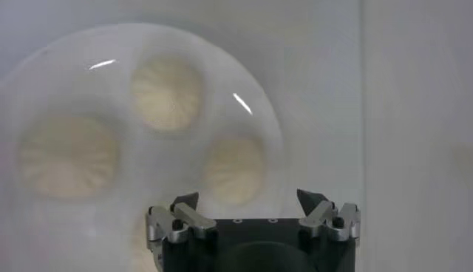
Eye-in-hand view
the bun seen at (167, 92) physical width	3.1 inches
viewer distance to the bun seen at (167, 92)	11.1 inches
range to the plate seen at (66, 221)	9.4 inches
